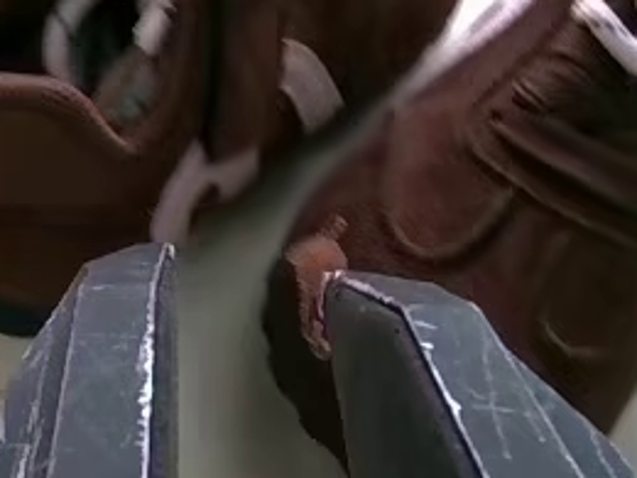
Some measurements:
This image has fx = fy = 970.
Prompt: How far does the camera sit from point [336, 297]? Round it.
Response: approximately 0.10 meters

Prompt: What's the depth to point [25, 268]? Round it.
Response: approximately 0.18 meters

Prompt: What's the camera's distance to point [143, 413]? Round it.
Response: approximately 0.07 meters

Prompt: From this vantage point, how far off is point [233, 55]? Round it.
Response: approximately 0.17 meters

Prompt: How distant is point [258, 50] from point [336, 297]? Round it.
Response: approximately 0.09 meters

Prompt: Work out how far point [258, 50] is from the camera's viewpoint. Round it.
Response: approximately 0.18 meters

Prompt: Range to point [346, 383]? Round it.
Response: approximately 0.09 meters

